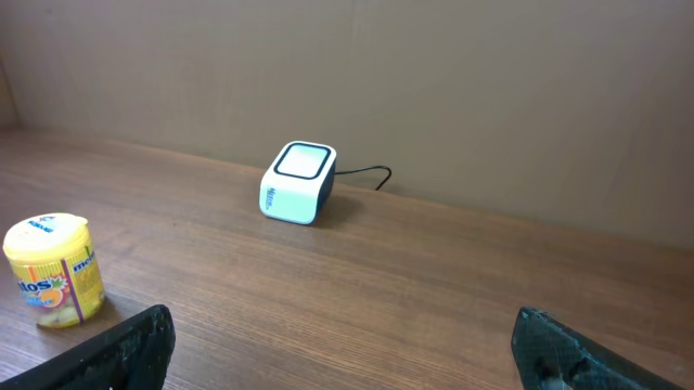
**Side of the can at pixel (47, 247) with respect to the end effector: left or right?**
left

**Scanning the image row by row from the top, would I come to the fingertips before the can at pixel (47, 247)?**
no

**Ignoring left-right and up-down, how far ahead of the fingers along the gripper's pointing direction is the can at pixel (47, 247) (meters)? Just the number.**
0.170

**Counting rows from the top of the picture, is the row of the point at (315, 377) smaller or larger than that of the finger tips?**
larger

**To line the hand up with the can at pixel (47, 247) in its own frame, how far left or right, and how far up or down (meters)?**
0.246 to the left, 0.089 down

